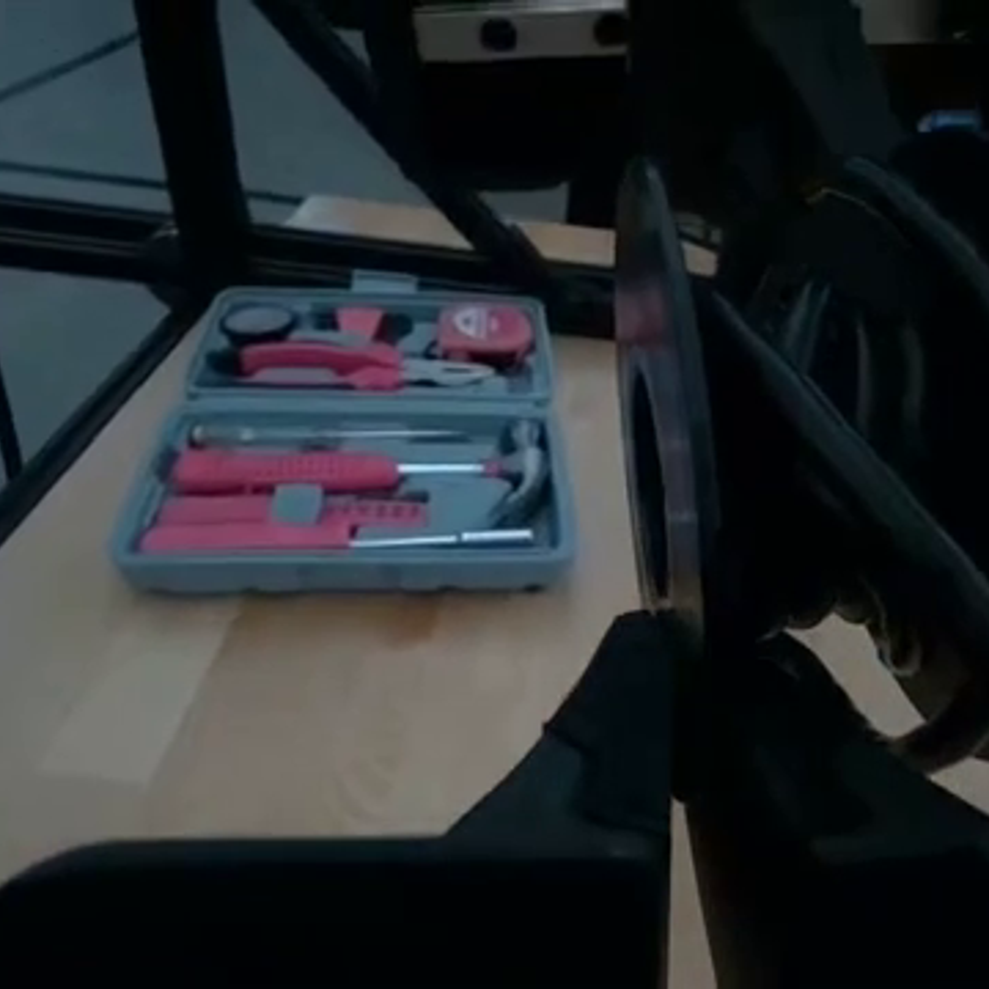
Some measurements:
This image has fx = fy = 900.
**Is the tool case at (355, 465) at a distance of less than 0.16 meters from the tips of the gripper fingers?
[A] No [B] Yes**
A

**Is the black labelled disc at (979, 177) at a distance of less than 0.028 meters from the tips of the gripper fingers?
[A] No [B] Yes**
A

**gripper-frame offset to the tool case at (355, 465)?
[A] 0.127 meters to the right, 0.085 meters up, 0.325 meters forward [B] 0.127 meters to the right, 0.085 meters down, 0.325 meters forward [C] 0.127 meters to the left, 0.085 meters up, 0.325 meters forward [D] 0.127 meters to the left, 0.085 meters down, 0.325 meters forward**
D

